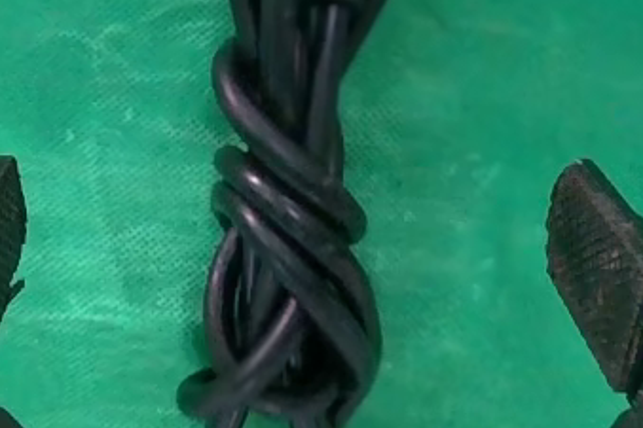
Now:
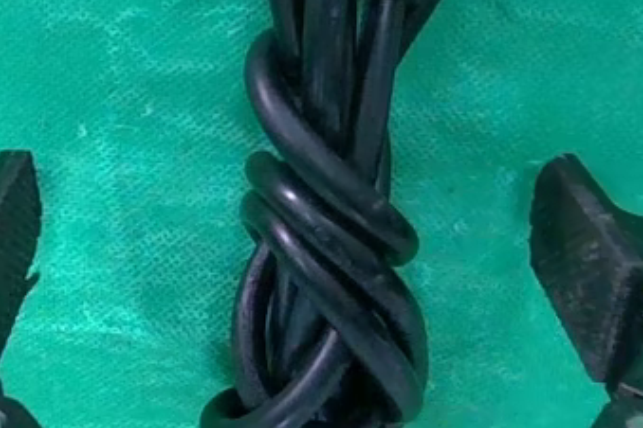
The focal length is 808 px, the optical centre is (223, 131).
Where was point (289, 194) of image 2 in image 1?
[253, 178]
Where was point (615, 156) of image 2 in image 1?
[544, 149]
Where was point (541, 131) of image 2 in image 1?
[477, 129]
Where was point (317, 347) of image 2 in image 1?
[279, 318]
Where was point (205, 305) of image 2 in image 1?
[181, 292]
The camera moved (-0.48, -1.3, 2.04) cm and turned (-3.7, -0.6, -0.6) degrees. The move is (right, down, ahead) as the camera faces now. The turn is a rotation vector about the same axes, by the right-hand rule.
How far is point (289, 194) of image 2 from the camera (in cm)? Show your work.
In image 1: (253, 178)
Lens distortion: small
With the camera's turn undone = (253, 178) rotated by (3.7, 0.6, 0.6) degrees = (261, 126)
Disparity in y = 126 − 194 = -68 px
Pixels from centre = 126 − 131 = -5 px
Depth = (focal length × move down − pixels from centre × move ahead) ÷ disparity = (808 × (-1.3) − (-5) × 2.04) ÷ (-68) = (-1050.4 − (-10.2)) ÷ (-68) = -1040.2 ÷ (-68) = 15.3 cm
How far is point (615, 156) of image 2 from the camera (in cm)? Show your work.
In image 1: (544, 149)
Lens distortion: small
With the camera's turn undone = (544, 149) rotated by (3.7, 0.6, 0.6) degrees = (554, 100)
Disparity in x = 554 − 615 = -61 px
Pixels from centre = 554 − 223 = 331 px
Depth = (focal length × move right − pixels from centre × move ahead) ÷ disparity = (808 × (-0.48) − 331 × 2.04) ÷ (-61) = (-387.84 − 675.24) ÷ (-61) = -1063.08 ÷ (-61) = 17.4 cm
